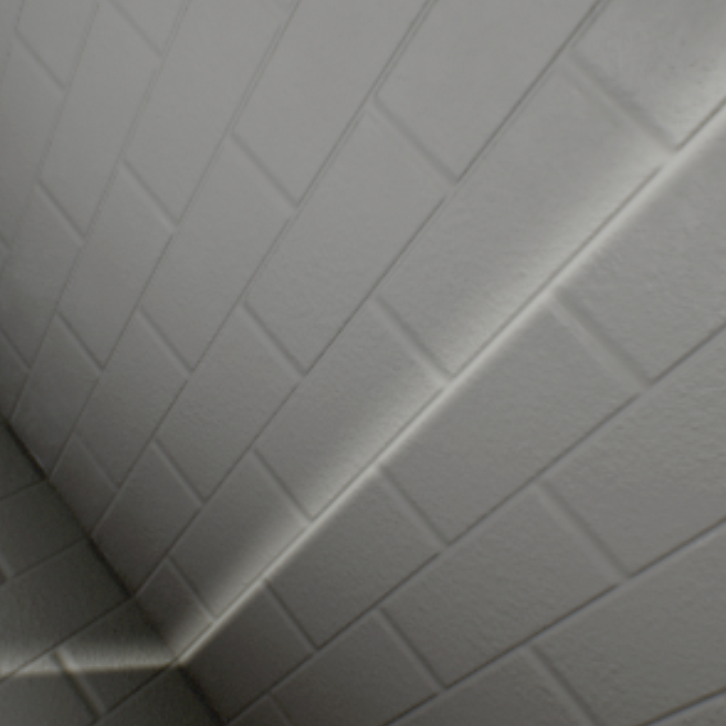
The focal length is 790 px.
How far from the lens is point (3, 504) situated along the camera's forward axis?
1690 mm

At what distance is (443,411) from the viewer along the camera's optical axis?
110 centimetres

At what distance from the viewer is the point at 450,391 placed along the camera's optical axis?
1080mm

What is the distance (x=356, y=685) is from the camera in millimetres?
1376

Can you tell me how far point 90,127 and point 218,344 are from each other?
0.44 metres

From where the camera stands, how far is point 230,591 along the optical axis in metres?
1.51

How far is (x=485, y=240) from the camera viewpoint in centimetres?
98

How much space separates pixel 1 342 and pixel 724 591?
4.89ft

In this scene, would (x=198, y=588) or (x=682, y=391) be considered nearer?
(x=682, y=391)

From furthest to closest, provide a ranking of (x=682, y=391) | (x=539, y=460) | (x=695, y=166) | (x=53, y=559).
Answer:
(x=53, y=559), (x=539, y=460), (x=682, y=391), (x=695, y=166)

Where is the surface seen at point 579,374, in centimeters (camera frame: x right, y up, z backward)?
(26, -1, -97)

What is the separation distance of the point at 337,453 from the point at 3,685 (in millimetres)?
826

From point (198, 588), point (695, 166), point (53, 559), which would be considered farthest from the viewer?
point (53, 559)

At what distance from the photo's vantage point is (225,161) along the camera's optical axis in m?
1.19

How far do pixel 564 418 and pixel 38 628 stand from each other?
117 centimetres

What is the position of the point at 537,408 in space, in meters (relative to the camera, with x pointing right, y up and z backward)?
(0.22, -0.06, -1.01)

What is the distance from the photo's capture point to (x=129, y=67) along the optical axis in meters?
1.25

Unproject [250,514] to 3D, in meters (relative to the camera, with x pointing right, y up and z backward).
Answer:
(-0.20, -0.27, -1.41)

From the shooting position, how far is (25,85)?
141 centimetres

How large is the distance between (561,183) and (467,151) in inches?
4.9

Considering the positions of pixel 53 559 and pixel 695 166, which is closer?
pixel 695 166

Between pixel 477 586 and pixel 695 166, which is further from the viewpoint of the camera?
pixel 477 586

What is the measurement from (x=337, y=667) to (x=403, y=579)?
28 centimetres
